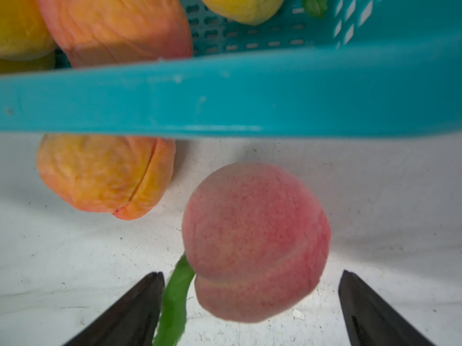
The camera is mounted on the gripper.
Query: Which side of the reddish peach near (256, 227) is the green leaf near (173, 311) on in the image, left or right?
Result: left
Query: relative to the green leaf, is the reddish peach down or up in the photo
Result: up
